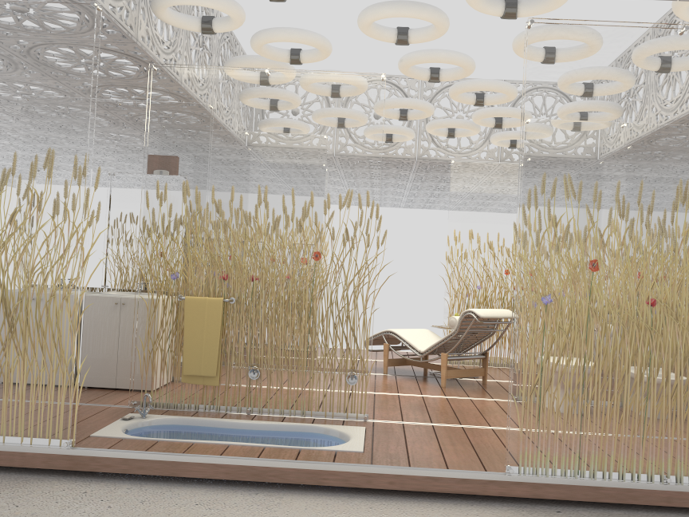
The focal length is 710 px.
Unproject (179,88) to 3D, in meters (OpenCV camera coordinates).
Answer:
(-1.25, -1.29, 5.38)

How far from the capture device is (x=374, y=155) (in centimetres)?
530

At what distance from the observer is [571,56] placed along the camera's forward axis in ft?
13.1

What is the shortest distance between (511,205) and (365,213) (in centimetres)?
417

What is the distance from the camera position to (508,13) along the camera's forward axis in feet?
16.4

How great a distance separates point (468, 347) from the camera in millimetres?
7574

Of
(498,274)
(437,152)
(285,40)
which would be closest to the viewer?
(285,40)

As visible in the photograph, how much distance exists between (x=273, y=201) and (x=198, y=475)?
211 centimetres

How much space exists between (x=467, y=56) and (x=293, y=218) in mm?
2325

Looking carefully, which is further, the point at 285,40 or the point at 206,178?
the point at 285,40

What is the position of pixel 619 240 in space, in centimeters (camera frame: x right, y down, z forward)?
(155, -10, 396)

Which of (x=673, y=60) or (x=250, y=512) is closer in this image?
(x=250, y=512)

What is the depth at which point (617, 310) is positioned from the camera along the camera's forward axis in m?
3.95

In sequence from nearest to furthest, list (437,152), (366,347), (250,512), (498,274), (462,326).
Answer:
1. (250,512)
2. (366,347)
3. (462,326)
4. (498,274)
5. (437,152)

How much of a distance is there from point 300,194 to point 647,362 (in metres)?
2.68

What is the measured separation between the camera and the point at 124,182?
6.64m

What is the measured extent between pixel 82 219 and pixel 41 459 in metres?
1.40

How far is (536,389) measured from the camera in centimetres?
397

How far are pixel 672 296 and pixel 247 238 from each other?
9.67ft

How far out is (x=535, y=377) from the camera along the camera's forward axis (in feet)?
13.0

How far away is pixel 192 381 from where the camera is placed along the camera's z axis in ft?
17.3

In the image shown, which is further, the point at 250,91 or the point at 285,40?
the point at 285,40

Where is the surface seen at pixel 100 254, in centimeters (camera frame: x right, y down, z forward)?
(-227, -4, 664)
